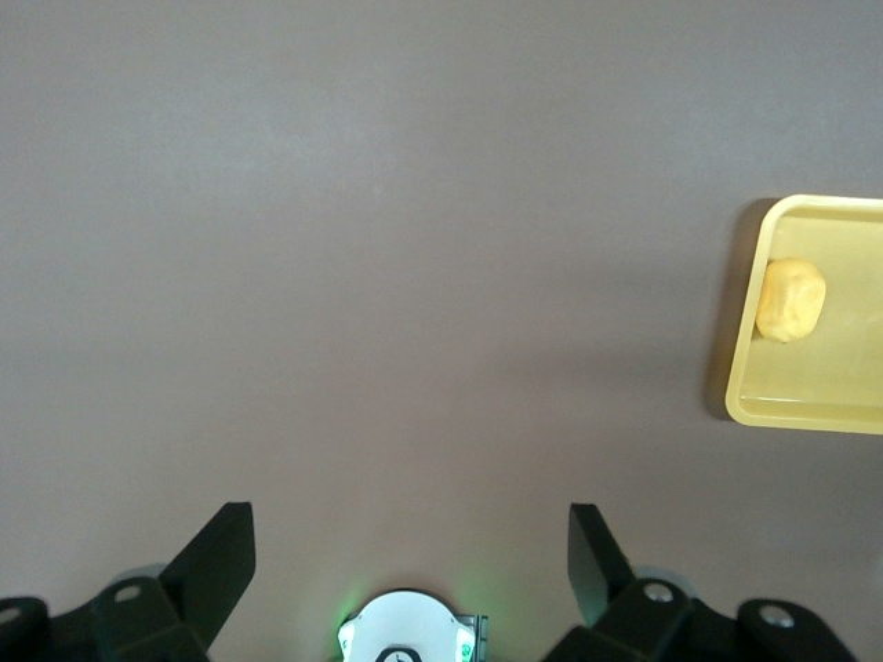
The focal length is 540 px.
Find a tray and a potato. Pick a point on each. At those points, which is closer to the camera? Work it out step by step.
Tray: at (829, 399), depth ≈ 63.8 cm
Potato: at (791, 298), depth ≈ 56.6 cm
Comparison: 56.6 < 63.8
Closer to the camera: potato
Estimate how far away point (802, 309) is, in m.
0.565
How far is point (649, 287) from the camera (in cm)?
61.3
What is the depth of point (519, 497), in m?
0.687
